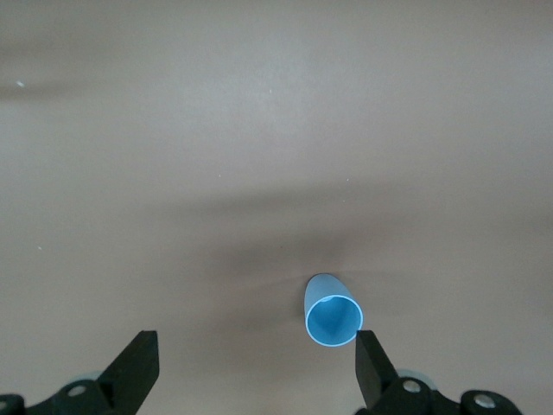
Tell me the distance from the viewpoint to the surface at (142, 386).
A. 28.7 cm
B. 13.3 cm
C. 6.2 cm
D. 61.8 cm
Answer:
B
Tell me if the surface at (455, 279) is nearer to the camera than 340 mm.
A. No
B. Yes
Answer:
A
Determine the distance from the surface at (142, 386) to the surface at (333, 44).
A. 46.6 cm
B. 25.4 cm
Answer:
A
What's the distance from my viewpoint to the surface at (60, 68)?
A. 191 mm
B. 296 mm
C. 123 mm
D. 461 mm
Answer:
D
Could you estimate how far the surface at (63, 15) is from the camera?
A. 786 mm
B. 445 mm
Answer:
B
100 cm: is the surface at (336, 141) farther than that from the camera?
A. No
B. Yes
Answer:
A
